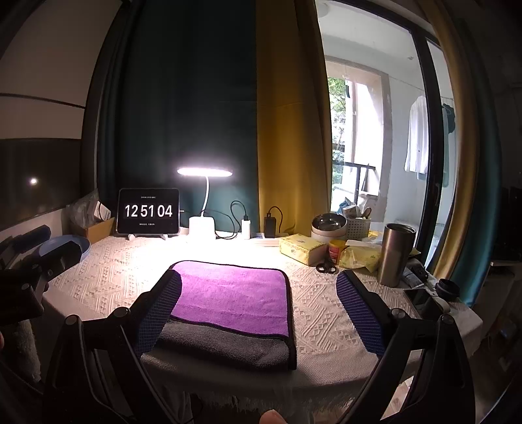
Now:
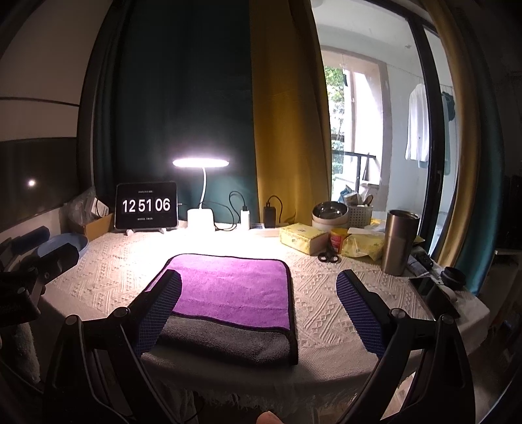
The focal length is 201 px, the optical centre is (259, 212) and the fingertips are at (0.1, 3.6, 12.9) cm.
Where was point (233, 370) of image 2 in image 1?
[234, 374]
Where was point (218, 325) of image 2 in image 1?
[220, 332]
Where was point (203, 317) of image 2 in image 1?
[205, 324]
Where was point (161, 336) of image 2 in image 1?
[165, 340]
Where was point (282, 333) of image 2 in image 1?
[281, 340]
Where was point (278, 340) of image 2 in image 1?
[278, 346]
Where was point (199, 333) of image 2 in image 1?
[203, 339]
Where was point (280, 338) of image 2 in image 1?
[279, 344]
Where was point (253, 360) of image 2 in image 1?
[254, 365]
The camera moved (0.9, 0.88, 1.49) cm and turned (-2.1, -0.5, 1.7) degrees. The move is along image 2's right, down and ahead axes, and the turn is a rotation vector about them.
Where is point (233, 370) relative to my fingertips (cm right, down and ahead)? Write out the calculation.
Match in image 1: (234, 374)
Lens distortion: too large to triangulate
Estimated depth ≈ 20.4 cm
Right of the camera ≈ -3.4 cm
Down from the camera ≈ 20.8 cm
Offset = (right, down, depth) - fingertips = (-3.4, 20.8, 20.4) - (0.1, 3.6, 12.9) = (-3.5, 17.2, 7.5) cm
Would the fingertips close on that exact spot? no
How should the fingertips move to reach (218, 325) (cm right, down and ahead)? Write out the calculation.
Match in image 1: (220, 332)
Lens distortion: too large to triangulate
Estimated depth ≈ 26.6 cm
Right of the camera ≈ -6.2 cm
Down from the camera ≈ 17.2 cm
Offset = (right, down, depth) - fingertips = (-6.2, 17.2, 26.6) - (0.1, 3.6, 12.9) = (-6.3, 13.6, 13.7) cm
Would the fingertips close on that exact spot? no
